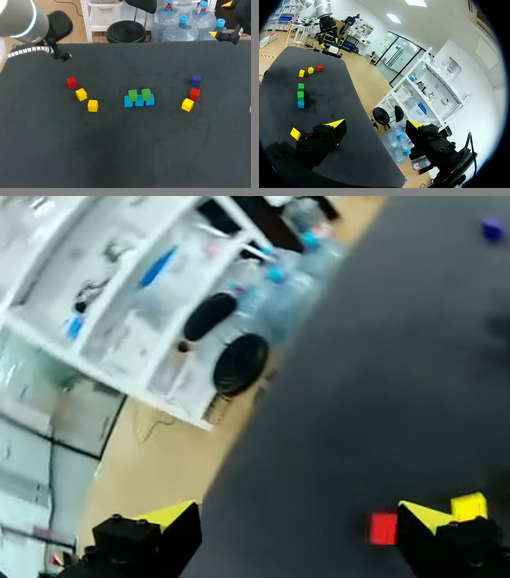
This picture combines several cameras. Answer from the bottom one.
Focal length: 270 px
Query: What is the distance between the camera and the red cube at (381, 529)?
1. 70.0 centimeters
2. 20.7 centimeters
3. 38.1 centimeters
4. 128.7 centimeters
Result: 2.
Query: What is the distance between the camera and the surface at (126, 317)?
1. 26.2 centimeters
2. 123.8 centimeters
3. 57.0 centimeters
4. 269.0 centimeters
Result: 2.
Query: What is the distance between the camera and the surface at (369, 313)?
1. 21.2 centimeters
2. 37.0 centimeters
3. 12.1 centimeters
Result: 2.
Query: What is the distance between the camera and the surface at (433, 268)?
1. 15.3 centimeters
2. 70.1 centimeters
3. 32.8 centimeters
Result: 3.
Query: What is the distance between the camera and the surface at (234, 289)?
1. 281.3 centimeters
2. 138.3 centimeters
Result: 2.
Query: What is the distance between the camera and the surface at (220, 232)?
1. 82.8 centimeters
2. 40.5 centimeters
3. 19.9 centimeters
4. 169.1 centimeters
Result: 4.
